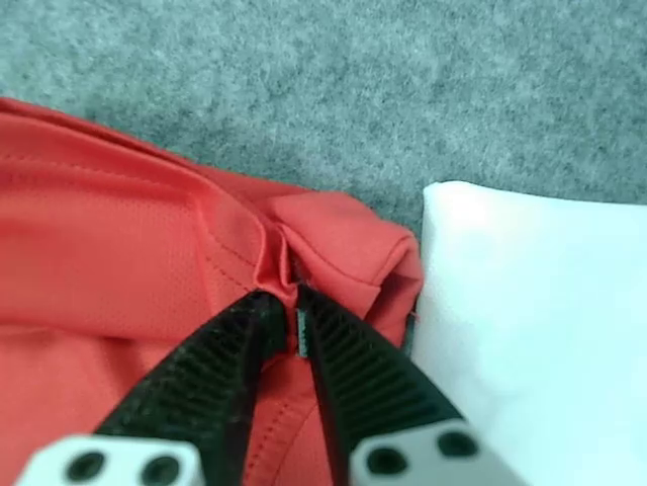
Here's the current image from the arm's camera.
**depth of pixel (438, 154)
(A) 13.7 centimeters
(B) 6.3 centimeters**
A

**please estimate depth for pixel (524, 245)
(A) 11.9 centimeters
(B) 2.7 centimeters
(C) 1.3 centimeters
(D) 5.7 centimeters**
A

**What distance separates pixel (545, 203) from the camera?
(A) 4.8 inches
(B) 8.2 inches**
A

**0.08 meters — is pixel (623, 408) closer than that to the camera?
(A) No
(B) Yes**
A

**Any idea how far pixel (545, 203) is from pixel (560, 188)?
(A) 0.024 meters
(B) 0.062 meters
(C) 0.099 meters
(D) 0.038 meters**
A

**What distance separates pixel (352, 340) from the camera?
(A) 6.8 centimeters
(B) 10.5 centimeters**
B

